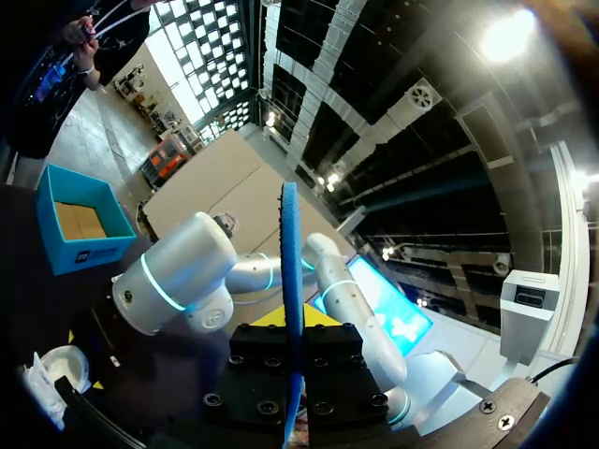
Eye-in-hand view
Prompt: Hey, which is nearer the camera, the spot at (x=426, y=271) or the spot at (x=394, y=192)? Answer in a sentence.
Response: Comparing the spot at (x=426, y=271) with the spot at (x=394, y=192), the nearer to the camera is the spot at (x=394, y=192).

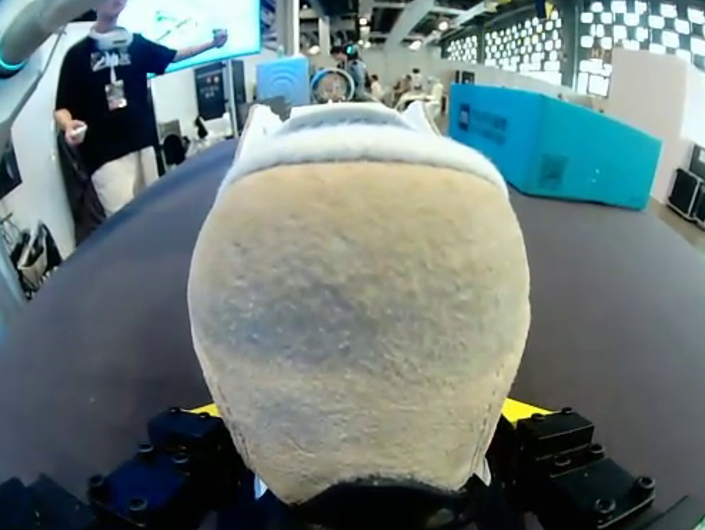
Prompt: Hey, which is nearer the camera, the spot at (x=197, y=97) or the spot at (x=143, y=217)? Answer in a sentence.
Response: Comparing the spot at (x=197, y=97) with the spot at (x=143, y=217), the nearer to the camera is the spot at (x=143, y=217).

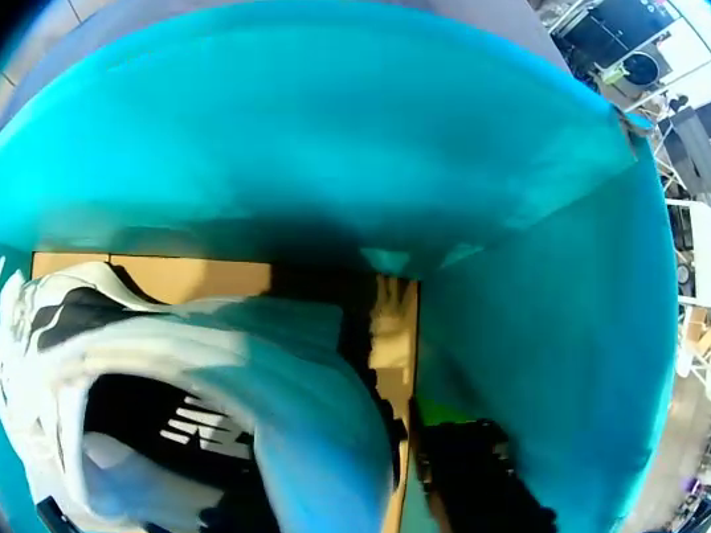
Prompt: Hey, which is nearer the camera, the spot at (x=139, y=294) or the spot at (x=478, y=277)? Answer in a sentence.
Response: Comparing the spot at (x=139, y=294) with the spot at (x=478, y=277), the nearer to the camera is the spot at (x=478, y=277).

